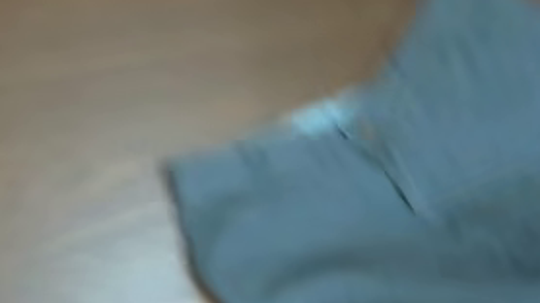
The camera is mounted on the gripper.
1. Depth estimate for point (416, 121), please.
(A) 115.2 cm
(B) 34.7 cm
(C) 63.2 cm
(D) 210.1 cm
C
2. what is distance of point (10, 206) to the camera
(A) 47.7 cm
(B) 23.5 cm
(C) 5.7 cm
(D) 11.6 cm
A
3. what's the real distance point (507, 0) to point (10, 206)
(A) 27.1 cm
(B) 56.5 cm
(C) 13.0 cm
B
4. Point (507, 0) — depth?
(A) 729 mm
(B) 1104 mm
A
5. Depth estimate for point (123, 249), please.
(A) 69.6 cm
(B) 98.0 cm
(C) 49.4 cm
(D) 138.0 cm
C
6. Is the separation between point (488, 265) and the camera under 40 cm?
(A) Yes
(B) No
B
